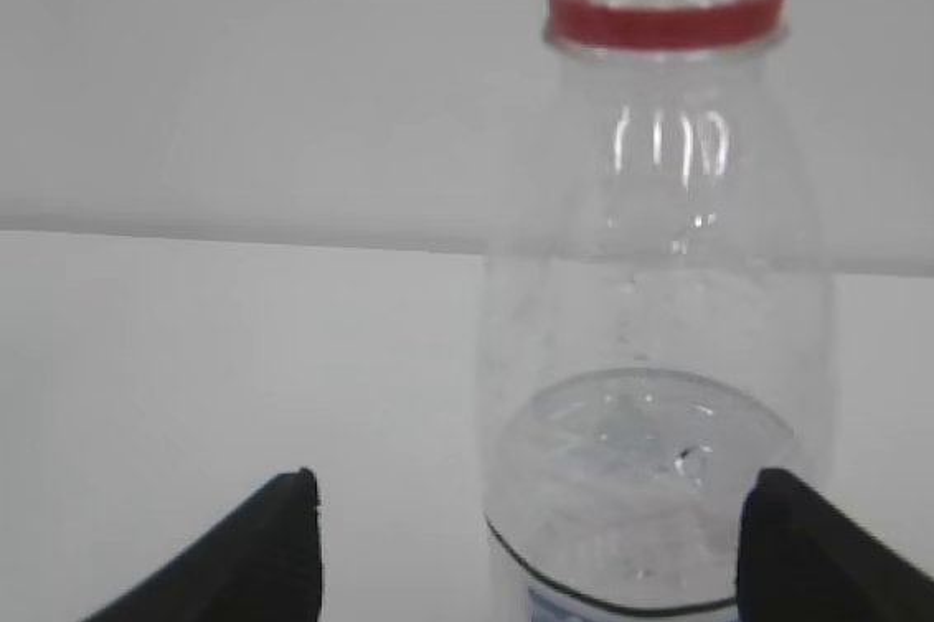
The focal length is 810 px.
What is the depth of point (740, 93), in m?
0.412
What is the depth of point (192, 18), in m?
0.435
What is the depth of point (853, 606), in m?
0.084
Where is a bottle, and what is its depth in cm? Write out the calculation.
Pixel: (657, 309)
Opposite edges: (481, 359), (830, 359)
Apparent span = 830 − 481 = 349 px
Real span ≈ 16.4 cm
Depth = focal length × real span / apparent span = 810 × 16.4 / 349 = 38.1 cm
